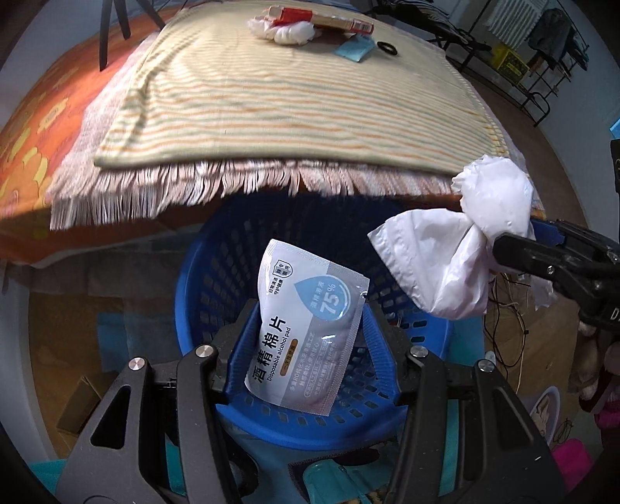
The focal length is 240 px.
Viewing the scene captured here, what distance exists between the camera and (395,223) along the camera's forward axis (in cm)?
13.4

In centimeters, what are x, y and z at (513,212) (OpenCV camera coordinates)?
(11.0, -1.8, 9.5)

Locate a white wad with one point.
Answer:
(282, 31)

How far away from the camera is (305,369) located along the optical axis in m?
0.099

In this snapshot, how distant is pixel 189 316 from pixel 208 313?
5.2cm

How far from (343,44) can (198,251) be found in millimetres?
316

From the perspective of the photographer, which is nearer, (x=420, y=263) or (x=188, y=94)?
(x=420, y=263)

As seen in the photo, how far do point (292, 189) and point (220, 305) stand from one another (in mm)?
176

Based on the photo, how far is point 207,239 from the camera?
184 millimetres

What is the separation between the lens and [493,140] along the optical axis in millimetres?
259

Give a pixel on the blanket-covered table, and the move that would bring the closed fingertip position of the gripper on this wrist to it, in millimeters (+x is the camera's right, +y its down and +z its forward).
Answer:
(271,116), offset (-30, -135, 34)

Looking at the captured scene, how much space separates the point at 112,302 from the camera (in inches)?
13.79

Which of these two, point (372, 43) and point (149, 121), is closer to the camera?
point (149, 121)

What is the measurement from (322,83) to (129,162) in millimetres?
185

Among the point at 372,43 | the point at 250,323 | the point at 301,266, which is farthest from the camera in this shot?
the point at 372,43

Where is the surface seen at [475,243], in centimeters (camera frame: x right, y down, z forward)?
(9.4, -0.1, 11.3)

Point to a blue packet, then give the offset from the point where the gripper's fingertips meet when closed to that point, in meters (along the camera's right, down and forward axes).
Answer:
(353,48), offset (0.058, -0.302, 0.108)

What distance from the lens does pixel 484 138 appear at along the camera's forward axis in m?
0.250

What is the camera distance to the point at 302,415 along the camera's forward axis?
188 millimetres

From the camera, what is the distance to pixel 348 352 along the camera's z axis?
0.349 feet

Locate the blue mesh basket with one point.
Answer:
(216,272)
